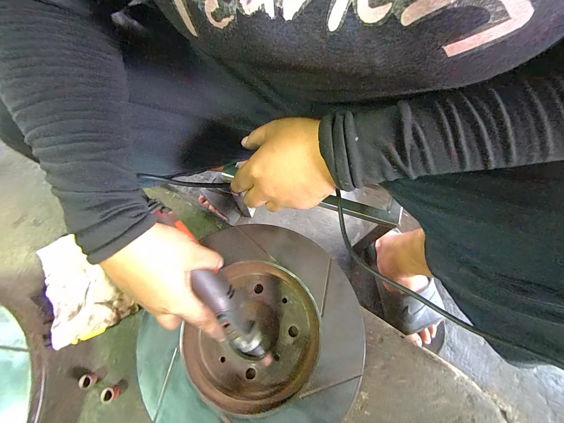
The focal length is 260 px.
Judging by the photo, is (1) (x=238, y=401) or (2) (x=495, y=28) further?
(1) (x=238, y=401)

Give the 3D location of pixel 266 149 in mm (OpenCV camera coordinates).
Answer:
(-14, -57, 234)

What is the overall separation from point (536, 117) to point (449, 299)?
511mm

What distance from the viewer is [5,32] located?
18.0cm

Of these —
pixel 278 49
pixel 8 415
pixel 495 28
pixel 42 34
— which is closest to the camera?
pixel 495 28

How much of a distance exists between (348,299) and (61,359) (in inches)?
14.29

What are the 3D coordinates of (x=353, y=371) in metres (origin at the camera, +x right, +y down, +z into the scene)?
(0.078, 0.174, 0.280)

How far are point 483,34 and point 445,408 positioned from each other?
377 millimetres

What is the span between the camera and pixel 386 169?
207 mm

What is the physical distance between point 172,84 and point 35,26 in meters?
0.100

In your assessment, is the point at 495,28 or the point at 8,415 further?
the point at 8,415

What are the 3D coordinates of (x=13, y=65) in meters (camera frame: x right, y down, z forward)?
(-0.194, -0.105, 0.185)

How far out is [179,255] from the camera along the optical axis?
230 mm

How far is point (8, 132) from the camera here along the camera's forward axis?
27.4cm

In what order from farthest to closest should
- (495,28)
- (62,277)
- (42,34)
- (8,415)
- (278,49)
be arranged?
(62,277), (8,415), (42,34), (278,49), (495,28)

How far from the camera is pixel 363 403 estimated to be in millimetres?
306

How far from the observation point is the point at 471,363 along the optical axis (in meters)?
0.513

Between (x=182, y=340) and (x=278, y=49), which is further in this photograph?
(x=182, y=340)

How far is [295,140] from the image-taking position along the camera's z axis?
8.78 inches

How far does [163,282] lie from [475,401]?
380 millimetres

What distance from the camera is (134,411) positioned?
1.028 ft

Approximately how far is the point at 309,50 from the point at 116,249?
0.644 feet

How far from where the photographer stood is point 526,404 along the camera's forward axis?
1.575 feet
